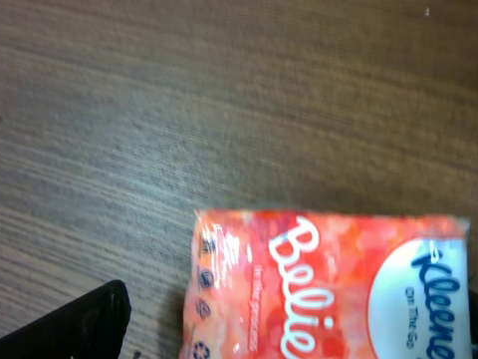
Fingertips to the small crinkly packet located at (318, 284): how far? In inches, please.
0.8
